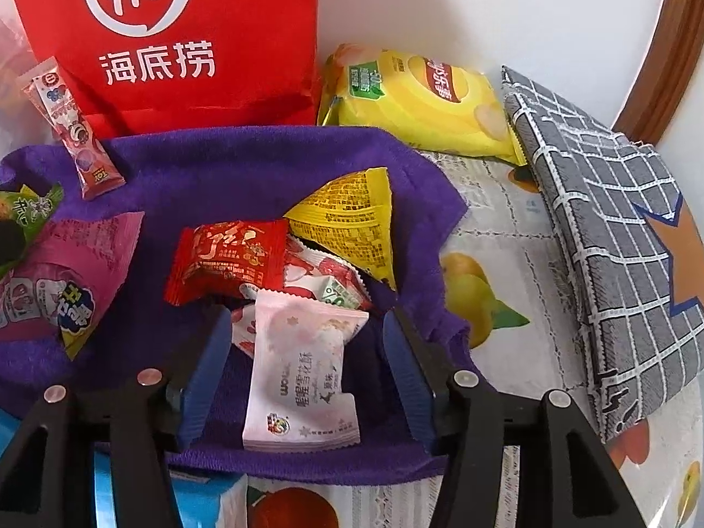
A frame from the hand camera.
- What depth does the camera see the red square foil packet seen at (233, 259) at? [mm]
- 165 millimetres
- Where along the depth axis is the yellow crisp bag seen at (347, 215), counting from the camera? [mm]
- 159 millimetres
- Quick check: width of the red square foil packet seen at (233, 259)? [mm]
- 41 millimetres
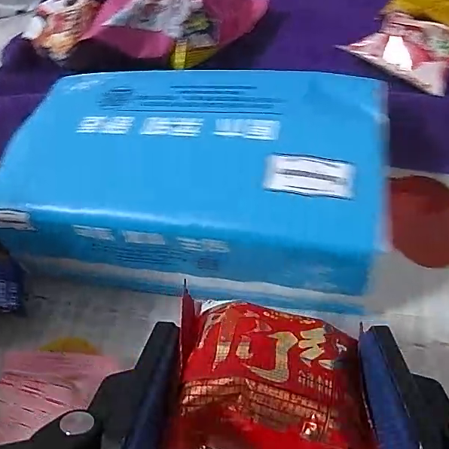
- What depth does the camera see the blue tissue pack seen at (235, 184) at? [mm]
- 148 millimetres
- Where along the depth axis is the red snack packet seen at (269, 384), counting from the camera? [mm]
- 95 millimetres
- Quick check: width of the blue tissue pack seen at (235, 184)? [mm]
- 90 millimetres
